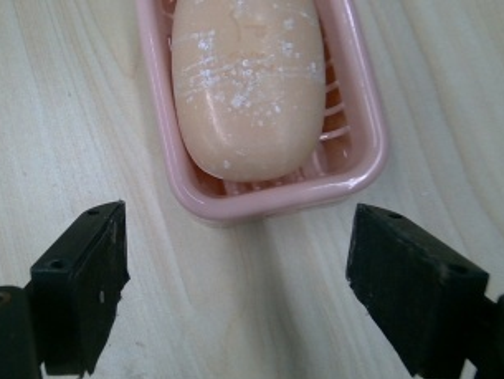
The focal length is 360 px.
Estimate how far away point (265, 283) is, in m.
0.161
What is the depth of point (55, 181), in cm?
17.6
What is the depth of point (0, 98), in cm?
18.3
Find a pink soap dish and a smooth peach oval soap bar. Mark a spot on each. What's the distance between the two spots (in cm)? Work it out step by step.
Pink soap dish: at (342, 167), depth ≈ 14.2 cm
Smooth peach oval soap bar: at (248, 62), depth ≈ 12.7 cm
Offset across the image ≈ 5.3 cm
Depth offset = 14.2 - 12.7 = 1.5 cm
Straight-line distance = √(offset across the image² + depth offset²) = √(5.3² + 1.5²) = 5.5 cm
